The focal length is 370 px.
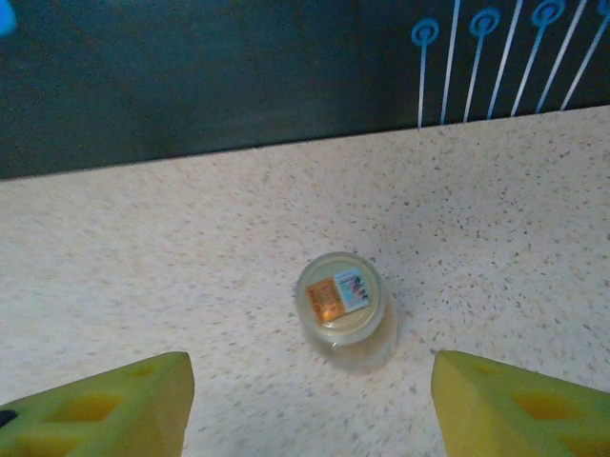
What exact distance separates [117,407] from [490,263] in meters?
0.244

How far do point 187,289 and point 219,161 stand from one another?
12.5 centimetres

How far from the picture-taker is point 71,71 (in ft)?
0.919

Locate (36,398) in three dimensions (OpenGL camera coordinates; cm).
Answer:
(-4.9, -3.0, -6.8)

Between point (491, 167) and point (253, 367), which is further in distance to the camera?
point (491, 167)

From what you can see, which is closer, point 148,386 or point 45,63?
point 148,386

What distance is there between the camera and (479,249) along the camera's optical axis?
0.843 feet

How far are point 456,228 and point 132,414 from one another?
9.79 inches

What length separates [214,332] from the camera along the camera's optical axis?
10.65 inches

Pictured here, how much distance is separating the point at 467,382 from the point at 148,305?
27.1 centimetres

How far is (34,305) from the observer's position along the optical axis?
0.317 m

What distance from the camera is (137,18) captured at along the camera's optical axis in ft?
0.797

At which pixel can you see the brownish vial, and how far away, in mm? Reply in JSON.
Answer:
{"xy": [343, 309], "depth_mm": 161}

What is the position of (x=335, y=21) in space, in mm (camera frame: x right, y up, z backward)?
(19, 137, -240)

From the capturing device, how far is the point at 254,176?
33.0cm

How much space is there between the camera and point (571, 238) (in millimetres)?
247

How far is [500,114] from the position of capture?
0.303 m

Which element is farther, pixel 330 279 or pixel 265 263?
pixel 265 263
